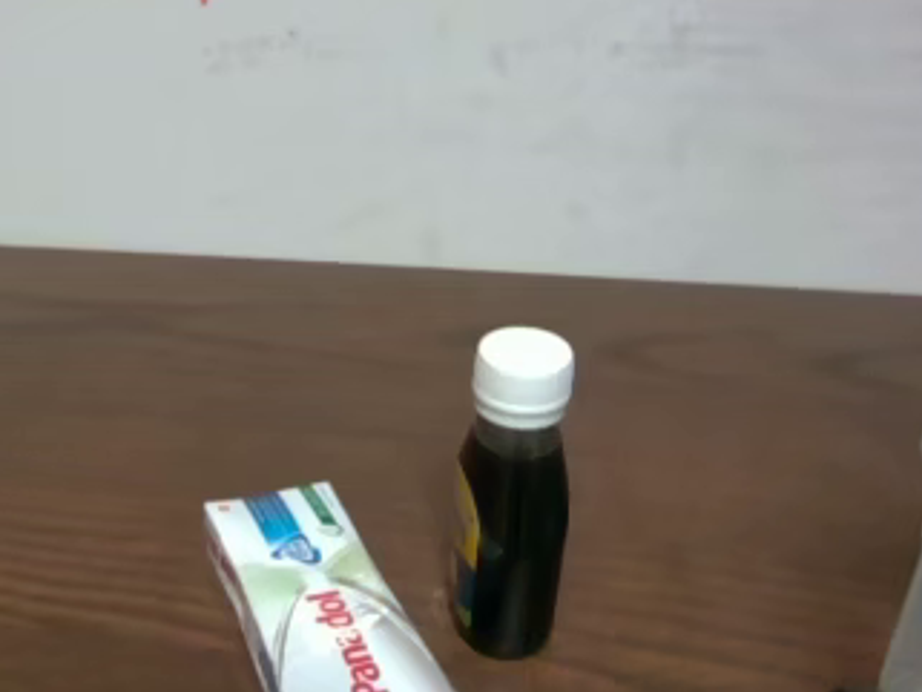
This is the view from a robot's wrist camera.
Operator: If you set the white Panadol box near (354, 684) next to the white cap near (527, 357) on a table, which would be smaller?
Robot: the white cap
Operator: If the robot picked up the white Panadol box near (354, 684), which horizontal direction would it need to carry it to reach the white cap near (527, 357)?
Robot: right
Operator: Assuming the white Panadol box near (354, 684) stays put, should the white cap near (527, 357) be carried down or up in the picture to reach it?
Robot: down
